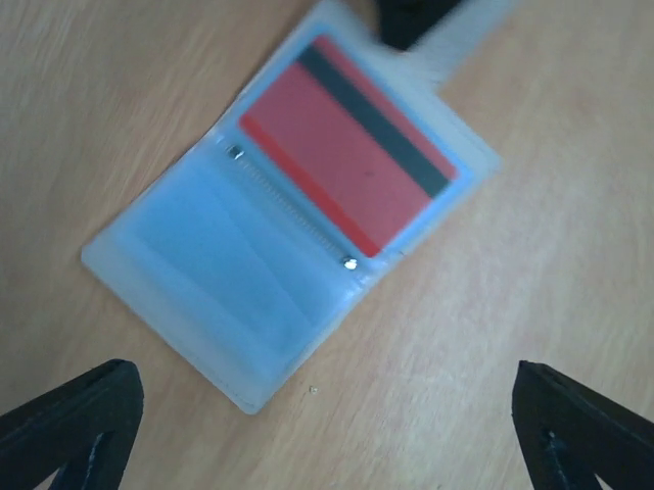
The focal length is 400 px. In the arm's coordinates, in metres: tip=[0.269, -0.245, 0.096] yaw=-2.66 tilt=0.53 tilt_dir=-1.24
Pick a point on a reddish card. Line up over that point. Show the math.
Reddish card: pixel (323, 121)
Spot straight below the gripper: (310, 329)
Error right in the image ≈ 0.005 m
Error up in the image ≈ 0.096 m
Image right, in the arm's axes = (cos(yaw), sin(yaw)) = (cos(-2.66), sin(-2.66)) = (-0.886, -0.463)
Image up, in the arm's axes = (-sin(yaw), cos(yaw)) = (0.463, -0.886)
Move = error right · image right + error up · image up = 0.005 · (-0.886, -0.463) + 0.096 · (0.463, -0.886) = (0.040, -0.087) m
Goal = tip + move = (0.269, -0.245) + (0.040, -0.087) = (0.309, -0.332) m
Length of the move = √(0.040² + (-0.087)²) = 0.096 m
Lined up to begin with (within 0.02 m)? 0.096 ≥ 0.02, so no
